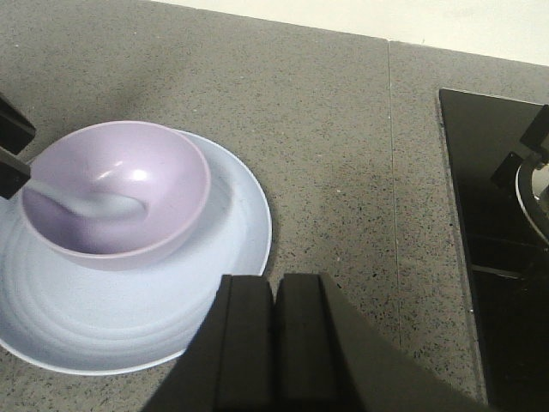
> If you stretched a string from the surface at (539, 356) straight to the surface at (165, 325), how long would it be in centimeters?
28.3 cm.
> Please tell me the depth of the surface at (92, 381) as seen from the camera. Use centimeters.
28.8 cm.
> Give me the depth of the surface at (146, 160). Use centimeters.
37.5 cm.
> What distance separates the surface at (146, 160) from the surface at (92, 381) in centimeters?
17.9 cm.
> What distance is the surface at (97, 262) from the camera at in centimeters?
27.9 cm.
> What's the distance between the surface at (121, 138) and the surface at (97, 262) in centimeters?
12.6 cm.
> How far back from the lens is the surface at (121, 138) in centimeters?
36.4 cm.
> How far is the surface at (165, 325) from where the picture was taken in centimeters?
30.9 cm.
